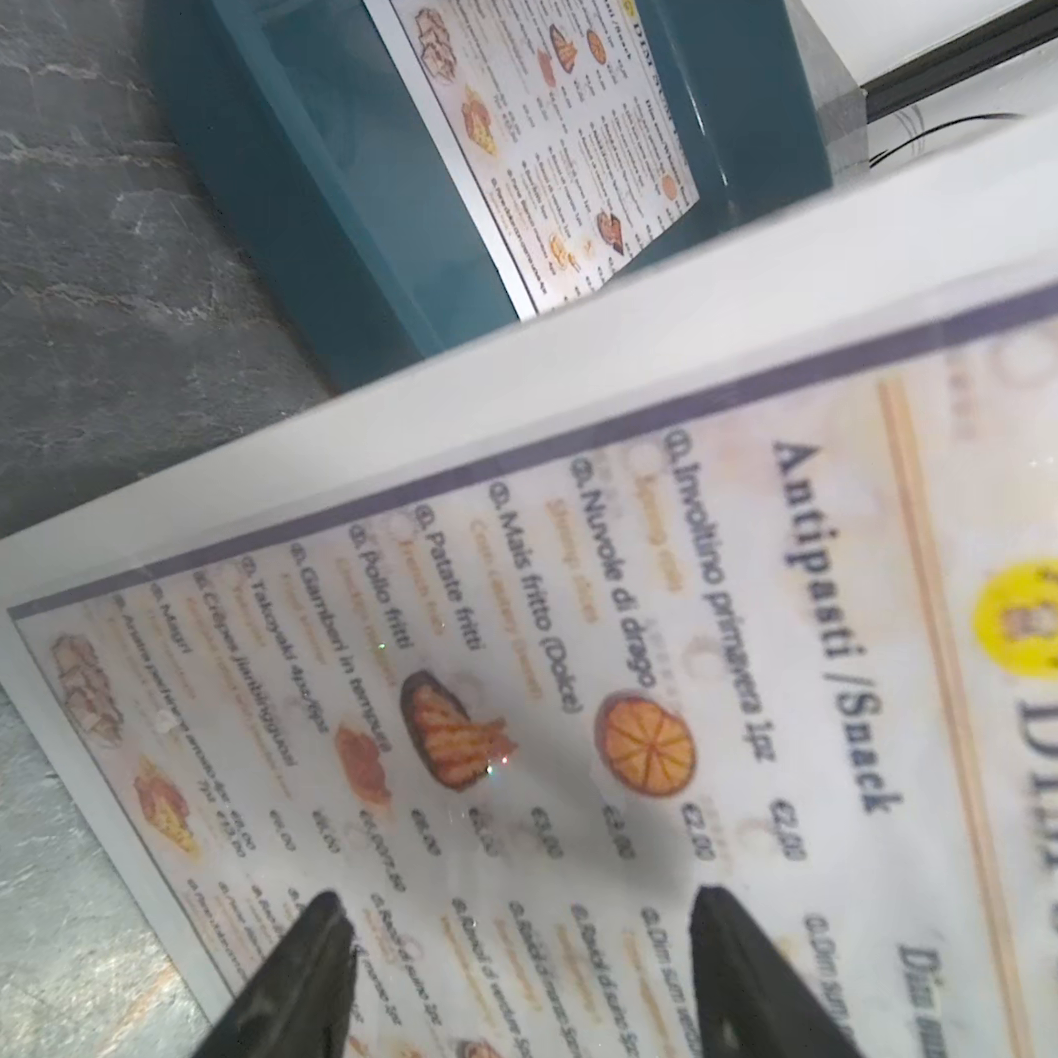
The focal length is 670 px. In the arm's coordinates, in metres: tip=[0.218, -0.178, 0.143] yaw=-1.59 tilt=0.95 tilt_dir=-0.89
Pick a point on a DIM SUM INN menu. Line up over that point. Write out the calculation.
DIM SUM INN menu: pixel (741, 639)
Where the gripper would land: (382, 834)
Error right in the image ≈ 0.007 m
Error up in the image ≈ 0.035 m
Image right, in the arm's axes = (cos(yaw), sin(yaw)) = (cos(-1.59), sin(-1.59)) = (-0.019, -1.000)
Image up, in the arm's axes = (-sin(yaw), cos(yaw)) = (1.000, -0.019)
Move = error right · image right + error up · image up = 0.007 · (-0.019, -1.000) + 0.035 · (1.000, -0.019) = (0.035, -0.008) m
Goal = tip + move = (0.218, -0.178) + (0.035, -0.008) = (0.253, -0.186) m
Distance to move = √(0.035² + (-0.008)²) = 0.036 m
Lined up before the move (within 0.02 m)? 0.036 ≥ 0.02, so no
